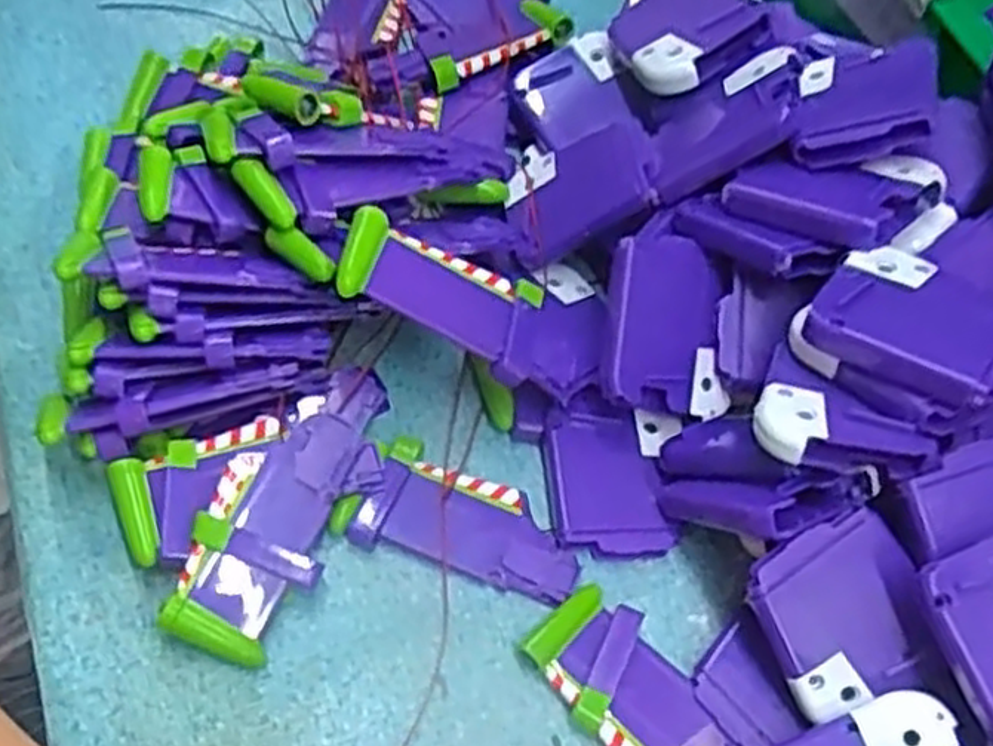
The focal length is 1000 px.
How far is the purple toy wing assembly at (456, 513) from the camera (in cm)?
36.0
